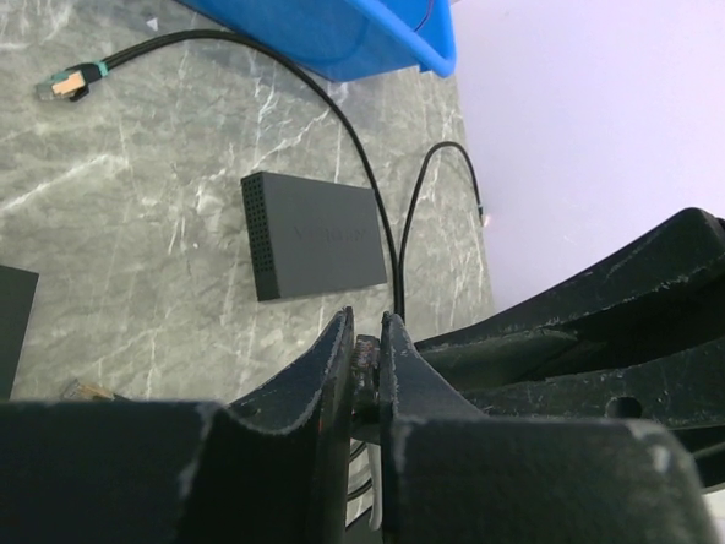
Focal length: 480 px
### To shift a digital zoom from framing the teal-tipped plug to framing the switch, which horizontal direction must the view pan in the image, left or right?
Right.

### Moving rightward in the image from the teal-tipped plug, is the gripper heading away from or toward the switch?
Toward.

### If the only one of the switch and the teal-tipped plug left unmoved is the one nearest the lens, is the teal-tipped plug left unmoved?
Yes.

